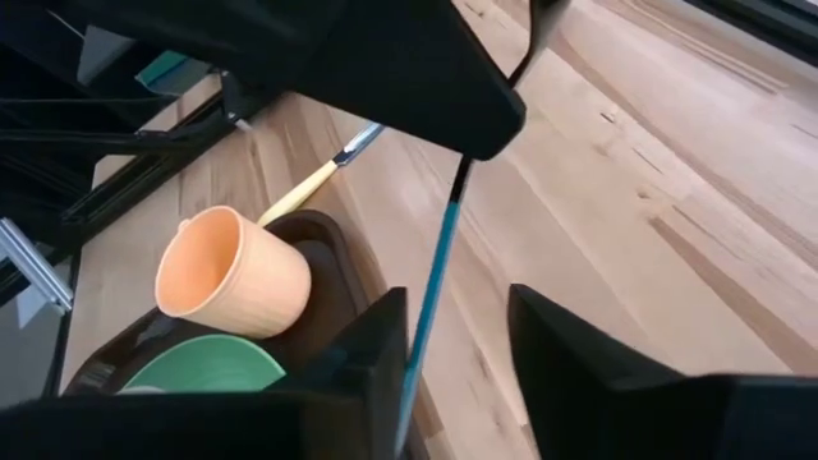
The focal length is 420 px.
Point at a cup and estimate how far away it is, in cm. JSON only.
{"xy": [234, 274], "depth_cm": 27.9}
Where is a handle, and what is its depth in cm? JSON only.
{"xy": [304, 189], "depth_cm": 41.3}
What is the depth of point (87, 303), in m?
0.515
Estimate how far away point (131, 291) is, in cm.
48.4
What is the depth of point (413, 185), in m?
0.366
